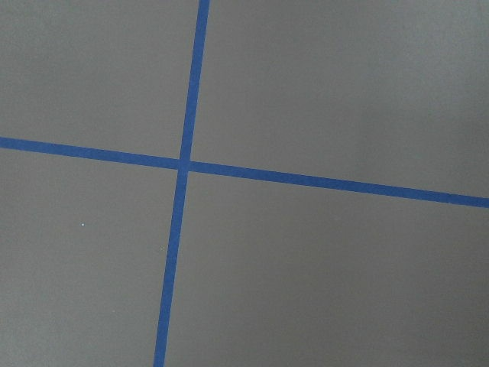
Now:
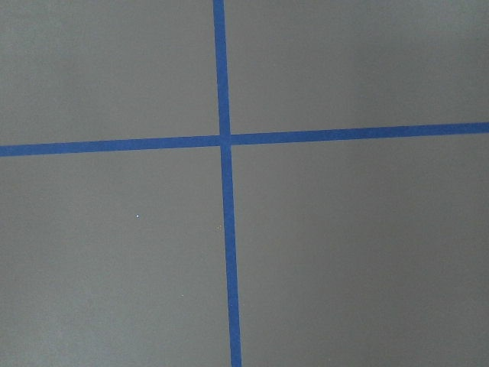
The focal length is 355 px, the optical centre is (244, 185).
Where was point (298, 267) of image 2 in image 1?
[233, 300]
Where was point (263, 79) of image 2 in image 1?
[230, 115]
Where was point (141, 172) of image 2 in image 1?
[95, 182]
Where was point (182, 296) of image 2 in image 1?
[113, 311]
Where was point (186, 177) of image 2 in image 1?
[139, 194]
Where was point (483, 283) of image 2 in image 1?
[403, 340]
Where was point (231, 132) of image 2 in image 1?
[191, 159]
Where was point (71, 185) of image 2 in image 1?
[21, 182]
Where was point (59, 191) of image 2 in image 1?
[8, 186]
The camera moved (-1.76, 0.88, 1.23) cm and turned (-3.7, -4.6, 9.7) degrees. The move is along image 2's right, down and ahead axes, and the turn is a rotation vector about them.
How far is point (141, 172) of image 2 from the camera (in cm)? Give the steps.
In image 1: (95, 182)
Lens distortion: small
Corrected for the turn = (95, 182) rotated by (3.7, 4.6, -9.7) degrees = (127, 182)
Disparity in x = 127 - 141 = -14 px
Pixels from centre = 127 - 244 = -117 px
Depth = (focal length · move right - pixels from centre · move ahead) / disparity = (355 · (-1.76) - (-117) · 1.23) / (-14) = (-624.8 - (-143.91)) / (-14) = -480.89 / (-14) = 34.3 cm
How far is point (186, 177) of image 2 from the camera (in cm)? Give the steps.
In image 1: (139, 194)
Lens distortion: small
Corrected for the turn = (139, 194) rotated by (3.7, 4.6, -9.7) degrees = (170, 186)
Disparity in x = 170 - 186 = -16 px
Pixels from centre = 170 - 244 = -74 px
Depth = (focal length · move right - pixels from centre · move ahead) / disparity = (355 · (-1.76) - (-74) · 1.23) / (-16) = (-624.8 - (-91.02)) / (-16) = -533.78 / (-16) = 33.4 cm
